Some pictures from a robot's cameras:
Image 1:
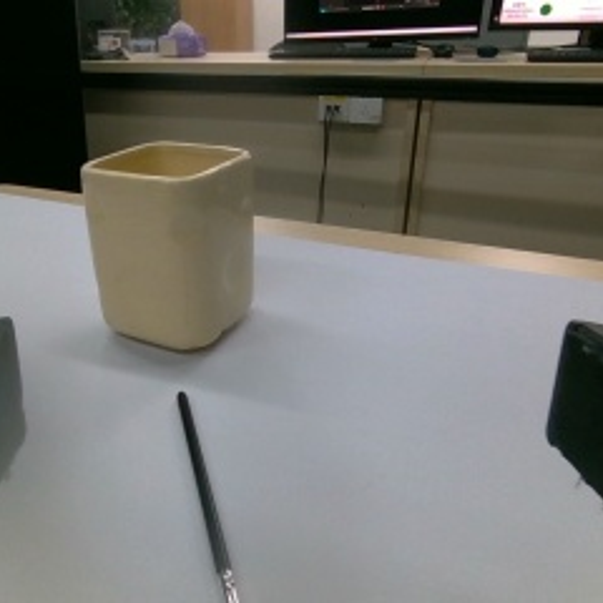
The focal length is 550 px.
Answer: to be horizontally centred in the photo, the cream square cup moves right.
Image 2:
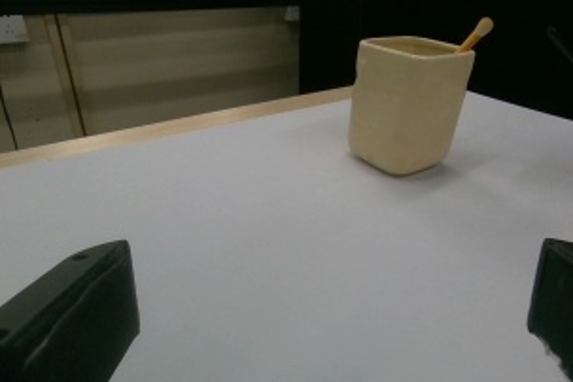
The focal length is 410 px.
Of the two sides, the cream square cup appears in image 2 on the right.
